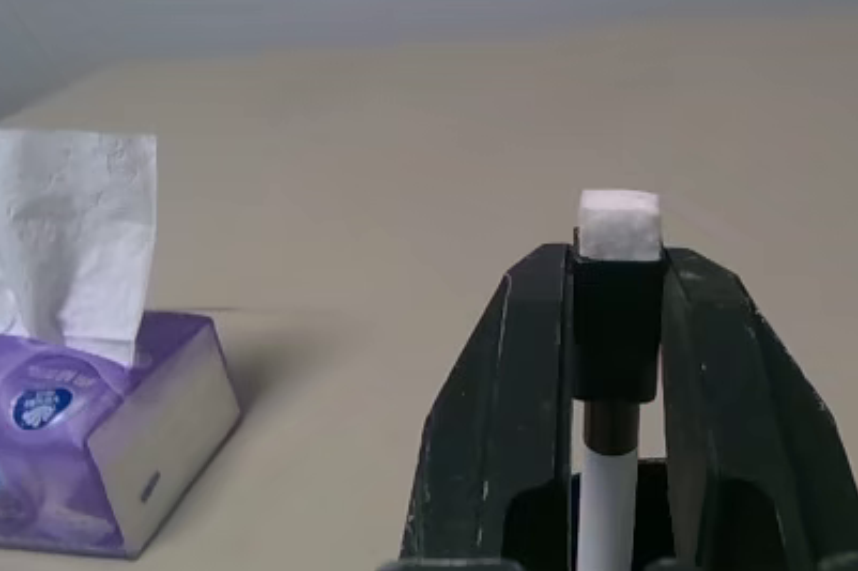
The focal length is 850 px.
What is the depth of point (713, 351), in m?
0.10
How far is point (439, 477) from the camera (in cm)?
8.0
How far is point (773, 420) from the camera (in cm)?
8.5
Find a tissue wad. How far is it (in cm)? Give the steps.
Pixel: (28, 443)
Edges: (31, 341), (61, 550)
Size in pixels = sqrt((61 - 31)^2 + (550 - 341)^2) = 211 px
Actual size: about 8.8 cm
Distance = focal length * actual size / size in pixels = 850 * 8.8 / 211 = 35.5 cm
